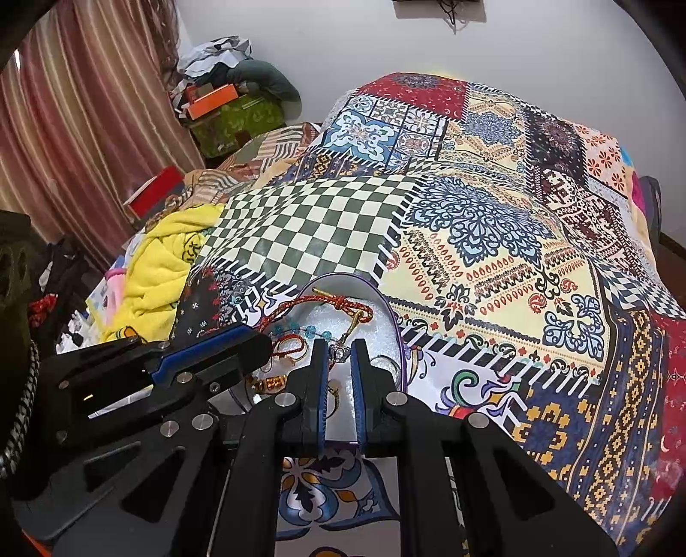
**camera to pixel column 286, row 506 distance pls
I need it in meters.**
0.105 m

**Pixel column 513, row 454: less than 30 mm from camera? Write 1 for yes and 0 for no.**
0

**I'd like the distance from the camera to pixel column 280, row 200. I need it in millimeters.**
277 mm

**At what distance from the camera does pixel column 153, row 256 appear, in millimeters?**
379 mm

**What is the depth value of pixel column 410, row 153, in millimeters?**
422 mm

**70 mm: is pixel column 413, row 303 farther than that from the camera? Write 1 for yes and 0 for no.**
1

